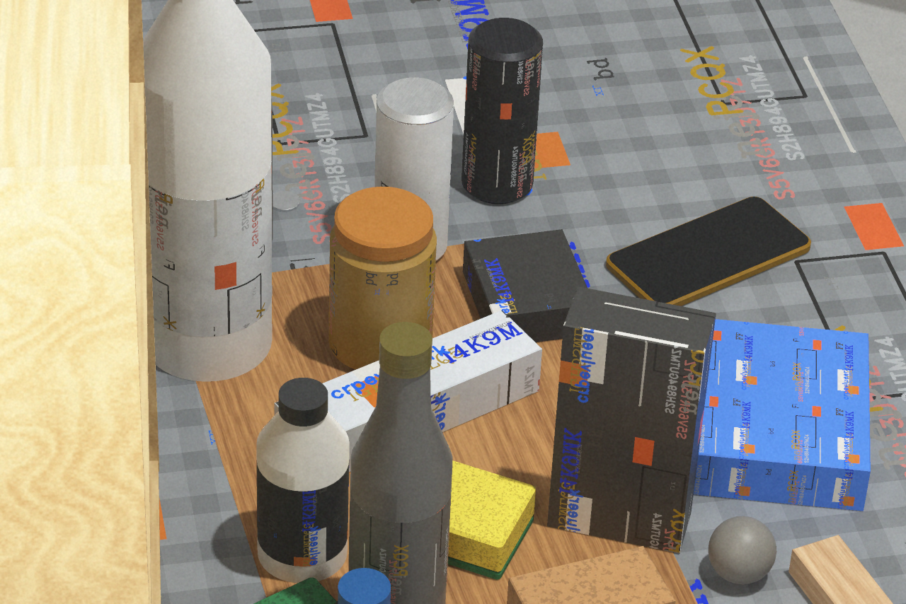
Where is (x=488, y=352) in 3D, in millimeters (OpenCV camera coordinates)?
(24, 34, 1918)

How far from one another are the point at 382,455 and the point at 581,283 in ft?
1.215

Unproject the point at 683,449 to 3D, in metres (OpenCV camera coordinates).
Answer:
(0.142, 0.091, 1.776)

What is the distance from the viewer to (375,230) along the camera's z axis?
74.44 inches

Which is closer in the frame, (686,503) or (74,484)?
(74,484)

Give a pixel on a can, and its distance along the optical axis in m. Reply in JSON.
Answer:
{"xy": [417, 145], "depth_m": 1.970}

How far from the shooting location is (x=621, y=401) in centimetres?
176.5

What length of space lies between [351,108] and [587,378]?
1.636ft

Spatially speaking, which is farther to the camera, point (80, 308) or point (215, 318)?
point (215, 318)

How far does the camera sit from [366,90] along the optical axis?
2209 millimetres

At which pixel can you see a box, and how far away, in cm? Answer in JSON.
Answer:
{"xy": [524, 280], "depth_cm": 199.3}

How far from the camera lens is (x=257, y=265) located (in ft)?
6.244

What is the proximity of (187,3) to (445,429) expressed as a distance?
1.115ft

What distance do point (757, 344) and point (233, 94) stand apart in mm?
402

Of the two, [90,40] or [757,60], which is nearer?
[90,40]

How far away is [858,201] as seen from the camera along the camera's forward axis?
2125mm

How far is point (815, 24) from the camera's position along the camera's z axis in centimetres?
230.2

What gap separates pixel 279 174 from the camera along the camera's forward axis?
6.968ft

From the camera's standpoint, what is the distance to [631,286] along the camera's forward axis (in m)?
2.031
